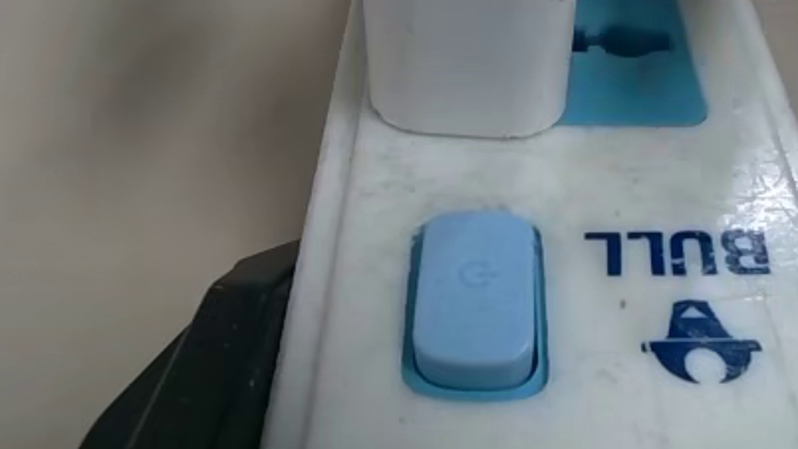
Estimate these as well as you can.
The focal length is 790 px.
The blue switch near (x=475, y=316) is roughly 1.2 cm across.
The range from the camera to the blue switch near (x=475, y=316) is 6.9 cm.
